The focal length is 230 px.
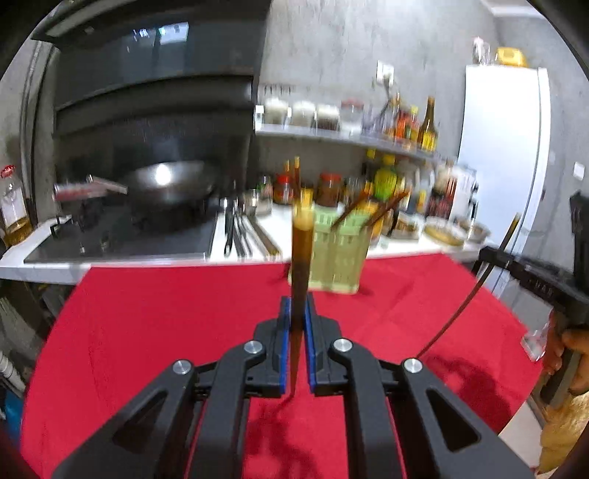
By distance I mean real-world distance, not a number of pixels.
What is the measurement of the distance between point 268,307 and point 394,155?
0.842 m

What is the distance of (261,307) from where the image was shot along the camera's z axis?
36.8 centimetres

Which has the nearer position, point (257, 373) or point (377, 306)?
point (257, 373)

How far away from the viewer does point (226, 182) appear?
797 mm

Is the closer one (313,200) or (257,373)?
(257,373)

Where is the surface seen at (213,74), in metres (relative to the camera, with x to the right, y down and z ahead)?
(-0.270, -0.582, 0.562)

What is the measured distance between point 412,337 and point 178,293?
41.6 centimetres

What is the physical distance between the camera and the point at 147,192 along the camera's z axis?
1.434ft

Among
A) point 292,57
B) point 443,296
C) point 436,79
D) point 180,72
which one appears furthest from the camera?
point 436,79

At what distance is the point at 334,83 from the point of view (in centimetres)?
69.8

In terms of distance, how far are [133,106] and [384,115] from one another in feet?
3.081

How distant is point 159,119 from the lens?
611 millimetres

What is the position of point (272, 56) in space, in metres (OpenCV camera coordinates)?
(-0.079, -0.692, 0.602)

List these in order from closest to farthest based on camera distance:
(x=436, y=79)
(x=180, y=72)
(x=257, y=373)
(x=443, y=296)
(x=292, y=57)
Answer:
1. (x=257, y=373)
2. (x=443, y=296)
3. (x=180, y=72)
4. (x=292, y=57)
5. (x=436, y=79)

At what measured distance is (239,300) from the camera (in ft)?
1.235

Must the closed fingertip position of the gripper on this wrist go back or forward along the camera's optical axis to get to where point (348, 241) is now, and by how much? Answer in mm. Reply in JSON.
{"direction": "forward", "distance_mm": 246}

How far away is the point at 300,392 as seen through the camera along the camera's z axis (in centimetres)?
23.8

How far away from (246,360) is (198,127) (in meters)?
0.826

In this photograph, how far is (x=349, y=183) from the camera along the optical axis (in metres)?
0.850

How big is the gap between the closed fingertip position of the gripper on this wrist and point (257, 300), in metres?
0.266

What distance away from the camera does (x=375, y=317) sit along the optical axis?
36.6 cm

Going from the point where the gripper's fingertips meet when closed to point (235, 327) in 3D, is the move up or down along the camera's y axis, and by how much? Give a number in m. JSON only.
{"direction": "down", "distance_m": 0.085}

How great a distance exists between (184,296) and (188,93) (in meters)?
0.671

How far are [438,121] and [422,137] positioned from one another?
27.0 centimetres

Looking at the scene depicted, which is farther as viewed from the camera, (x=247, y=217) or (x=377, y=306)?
(x=247, y=217)

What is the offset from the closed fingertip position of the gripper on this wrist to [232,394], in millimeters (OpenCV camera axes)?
(-18, 8, -75)

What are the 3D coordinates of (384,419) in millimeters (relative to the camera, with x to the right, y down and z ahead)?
(24, 46, 45)
